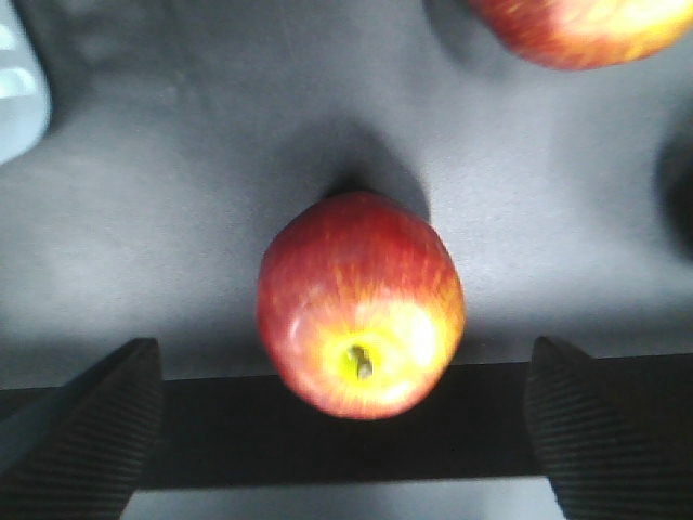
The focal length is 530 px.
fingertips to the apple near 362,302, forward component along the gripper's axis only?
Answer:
Approx. 4 cm.
